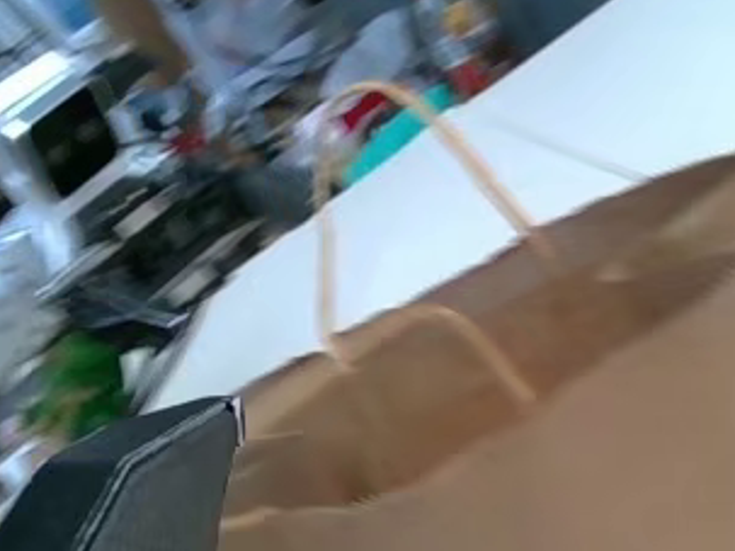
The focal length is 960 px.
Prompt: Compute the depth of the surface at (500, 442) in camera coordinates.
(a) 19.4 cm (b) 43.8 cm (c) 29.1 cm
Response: (a) 19.4 cm

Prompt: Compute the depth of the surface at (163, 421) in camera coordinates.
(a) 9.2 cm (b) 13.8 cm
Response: (a) 9.2 cm

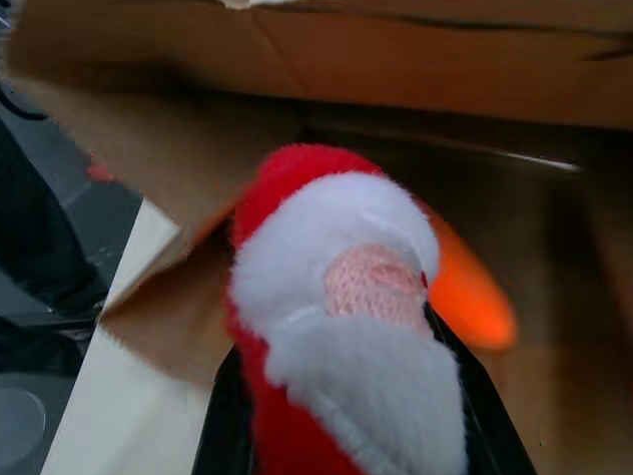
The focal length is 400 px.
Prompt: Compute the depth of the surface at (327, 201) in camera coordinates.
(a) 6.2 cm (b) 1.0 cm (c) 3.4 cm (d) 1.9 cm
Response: (a) 6.2 cm

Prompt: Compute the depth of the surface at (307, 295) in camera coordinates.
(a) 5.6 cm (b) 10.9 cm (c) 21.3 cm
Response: (a) 5.6 cm

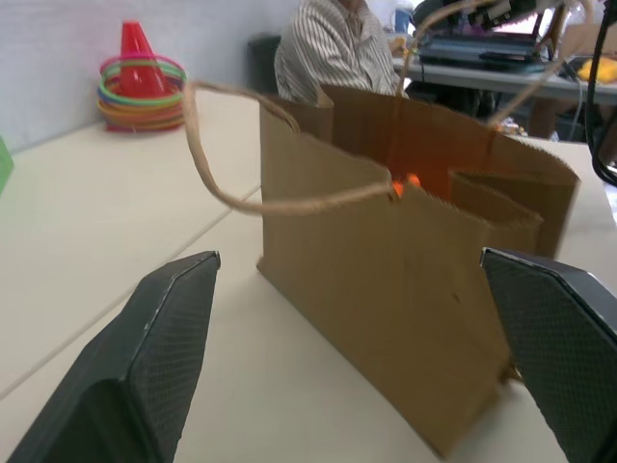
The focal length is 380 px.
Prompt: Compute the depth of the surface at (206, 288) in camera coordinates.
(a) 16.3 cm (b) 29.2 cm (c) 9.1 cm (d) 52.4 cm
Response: (c) 9.1 cm

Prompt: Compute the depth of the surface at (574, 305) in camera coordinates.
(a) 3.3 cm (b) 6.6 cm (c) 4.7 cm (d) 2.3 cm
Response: (b) 6.6 cm

